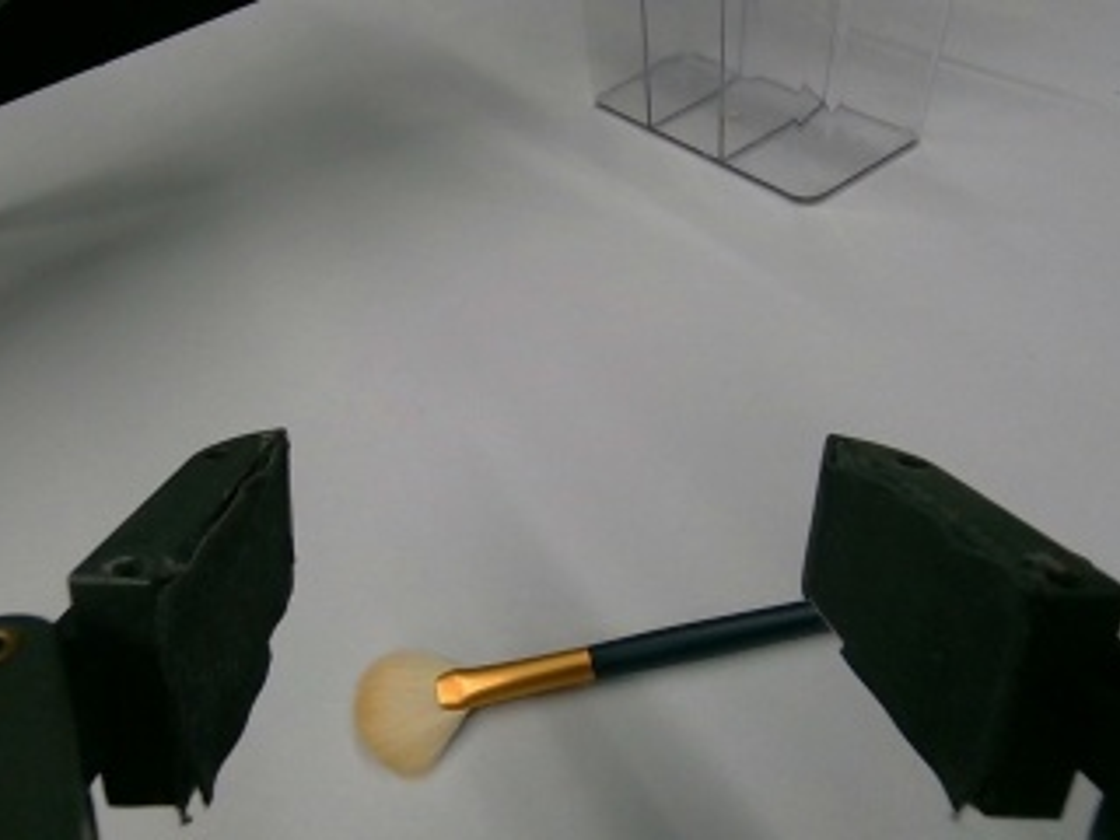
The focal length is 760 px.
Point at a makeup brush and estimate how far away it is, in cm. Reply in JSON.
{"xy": [421, 691], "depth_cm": 17.4}
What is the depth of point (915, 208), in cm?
25.2
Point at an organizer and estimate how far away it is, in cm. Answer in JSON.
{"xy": [778, 82], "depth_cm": 24.3}
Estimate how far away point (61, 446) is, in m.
0.27
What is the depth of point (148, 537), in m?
0.07
